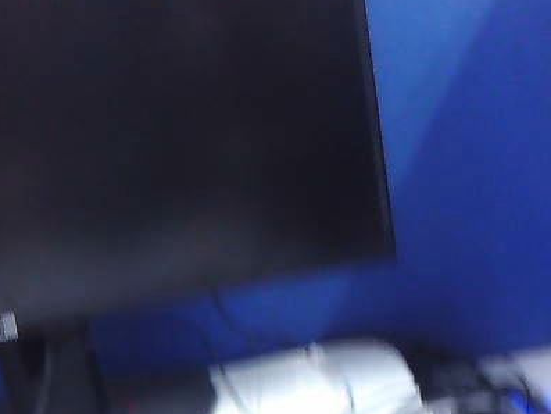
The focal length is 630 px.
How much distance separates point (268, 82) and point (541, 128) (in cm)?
31.8

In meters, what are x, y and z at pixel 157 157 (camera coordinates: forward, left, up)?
(0.446, 0.083, 0.034)

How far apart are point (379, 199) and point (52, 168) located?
0.234 metres

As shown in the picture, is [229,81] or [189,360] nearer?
[229,81]

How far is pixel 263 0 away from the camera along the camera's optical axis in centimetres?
42.2

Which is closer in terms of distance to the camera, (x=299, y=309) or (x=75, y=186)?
(x=75, y=186)

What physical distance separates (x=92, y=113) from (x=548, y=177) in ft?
1.446

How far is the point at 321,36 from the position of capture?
43.0cm

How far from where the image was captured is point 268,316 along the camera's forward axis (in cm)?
65.0

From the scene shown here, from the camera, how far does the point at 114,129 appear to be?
0.439 metres

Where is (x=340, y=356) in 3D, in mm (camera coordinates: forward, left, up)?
(629, -66, -151)

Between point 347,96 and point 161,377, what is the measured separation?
1.156ft

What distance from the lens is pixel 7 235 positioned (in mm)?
457

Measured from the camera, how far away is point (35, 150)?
1.442ft

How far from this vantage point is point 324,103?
0.441 m

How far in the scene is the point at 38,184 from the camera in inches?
17.60

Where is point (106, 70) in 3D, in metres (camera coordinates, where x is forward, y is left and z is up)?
(0.428, 0.113, 0.091)

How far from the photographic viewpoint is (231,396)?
591 mm

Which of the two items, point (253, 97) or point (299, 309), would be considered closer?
point (253, 97)

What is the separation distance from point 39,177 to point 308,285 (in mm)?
300

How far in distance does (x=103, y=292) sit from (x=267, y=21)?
0.229 meters
